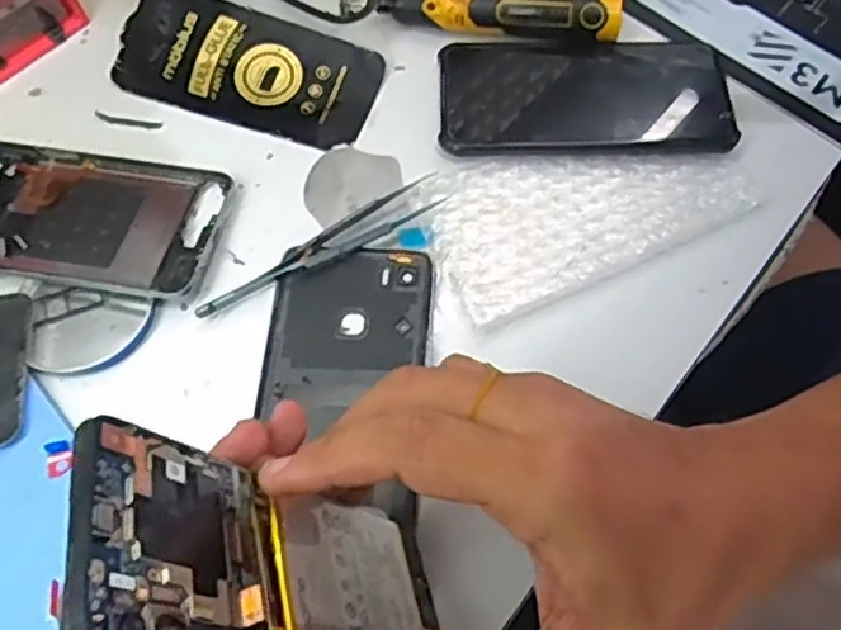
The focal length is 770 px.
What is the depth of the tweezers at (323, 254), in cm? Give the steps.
Opposite edges: (206, 318), (448, 180)
Physical size across the view ≈ 14.1 cm
Size in pixels = √((448 - 206)² + (318 - 180)²) = 279 px
Depth = focal length × physical size / size in pixels = 770 × 14.1 / 279 = 38.9 cm
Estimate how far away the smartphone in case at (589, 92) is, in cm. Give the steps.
Opposite edges: (440, 99), (729, 94)
Physical size across the view ≈ 16.3 cm
Size in pixels = √((729 - 440)² + (99 - 94)²) = 289 px
Depth = focal length × physical size / size in pixels = 770 × 16.3 / 289 = 43.4 cm
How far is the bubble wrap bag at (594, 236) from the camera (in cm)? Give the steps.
Opposite edges: (438, 278), (725, 156)
Physical size across the view ≈ 16.7 cm
Size in pixels = √((725 - 438)² + (278 - 156)²) = 312 px
Depth = focal length × physical size / size in pixels = 770 × 16.7 / 312 = 41.2 cm
